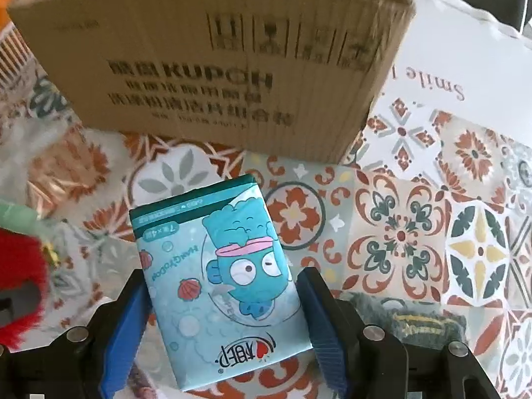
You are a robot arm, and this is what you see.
Vertical direction in the photo, the tissue pack to the open cardboard box near [219, 72]: up.
The side of the image the tissue pack must move toward to reach the tile-patterned cloth near [441, 220] is the right.
Horizontally in the image, the open cardboard box near [219, 72] is, relative to the tile-patterned cloth near [441, 220], to the left.
the depth move for the open cardboard box near [219, 72] to reach the tissue pack, relative to the camera, is closer
